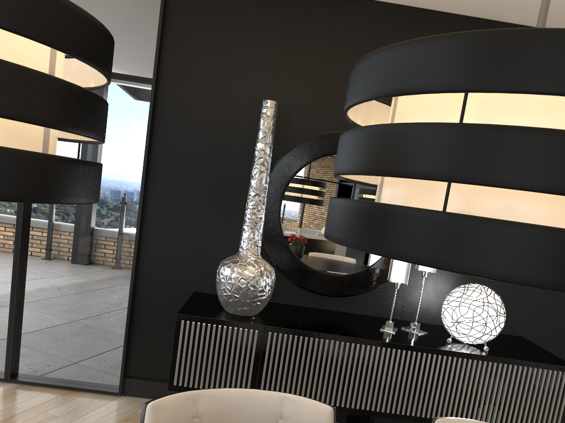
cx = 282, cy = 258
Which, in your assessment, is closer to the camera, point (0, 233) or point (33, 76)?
point (33, 76)

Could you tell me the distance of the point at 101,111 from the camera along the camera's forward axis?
74 cm

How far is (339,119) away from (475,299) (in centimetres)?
137

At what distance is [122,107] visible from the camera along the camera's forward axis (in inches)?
119

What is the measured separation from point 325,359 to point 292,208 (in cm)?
101

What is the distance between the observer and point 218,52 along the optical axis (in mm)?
3006

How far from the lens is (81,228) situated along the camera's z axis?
312 centimetres

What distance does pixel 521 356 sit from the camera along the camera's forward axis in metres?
2.79

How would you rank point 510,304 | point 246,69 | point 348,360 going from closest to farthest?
1. point 348,360
2. point 246,69
3. point 510,304

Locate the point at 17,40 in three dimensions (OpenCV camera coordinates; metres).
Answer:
(-0.35, -0.29, 0.64)

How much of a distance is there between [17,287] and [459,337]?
108 inches

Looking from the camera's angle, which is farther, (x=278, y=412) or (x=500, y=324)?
(x=500, y=324)

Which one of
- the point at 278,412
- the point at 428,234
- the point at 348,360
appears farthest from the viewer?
the point at 348,360

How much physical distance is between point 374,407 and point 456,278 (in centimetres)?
109

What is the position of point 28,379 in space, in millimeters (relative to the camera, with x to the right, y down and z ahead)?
(-1673, 804, 3214)

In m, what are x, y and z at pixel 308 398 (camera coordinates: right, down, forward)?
(0.09, 0.48, 1.66)

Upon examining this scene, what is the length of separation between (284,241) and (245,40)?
1.27m

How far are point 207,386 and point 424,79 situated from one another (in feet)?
7.75

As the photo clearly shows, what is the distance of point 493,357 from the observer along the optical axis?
2690 millimetres

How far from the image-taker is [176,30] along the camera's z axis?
9.78 ft

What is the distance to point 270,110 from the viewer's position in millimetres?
2665

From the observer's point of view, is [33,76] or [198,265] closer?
[33,76]

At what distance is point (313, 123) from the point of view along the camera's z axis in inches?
121
